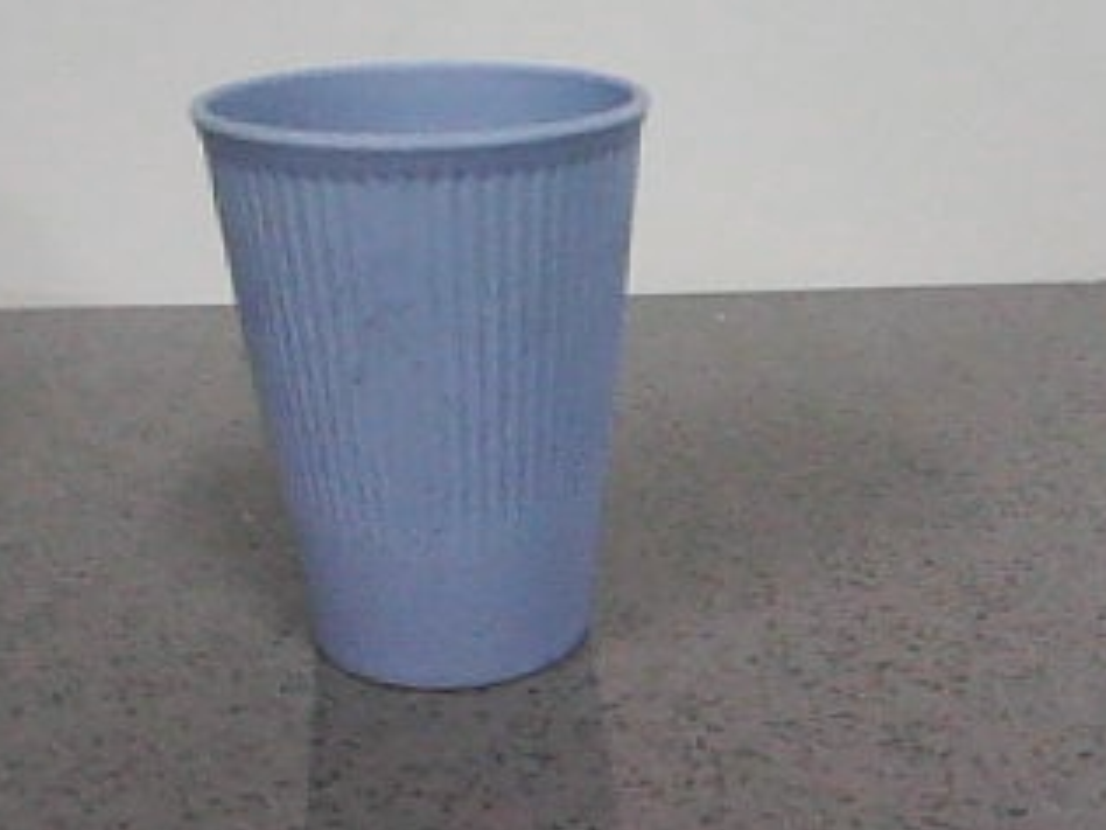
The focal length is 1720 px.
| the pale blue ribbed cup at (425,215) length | 5 inches |
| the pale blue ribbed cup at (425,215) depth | 11 inches |
